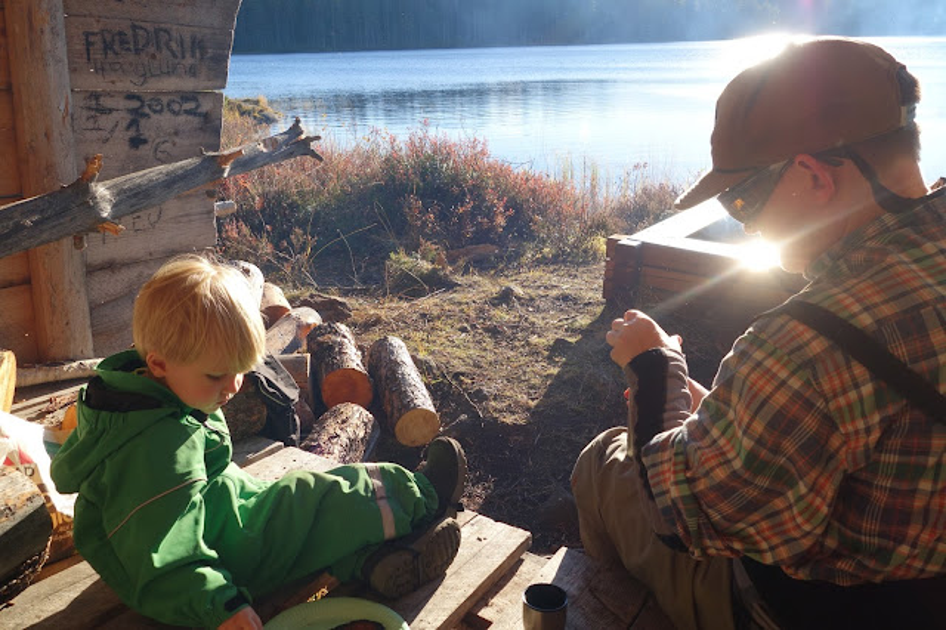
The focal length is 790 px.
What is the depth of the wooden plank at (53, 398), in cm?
383.6
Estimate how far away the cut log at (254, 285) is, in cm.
583.6
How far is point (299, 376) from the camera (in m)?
4.852
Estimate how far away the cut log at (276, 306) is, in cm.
598.8
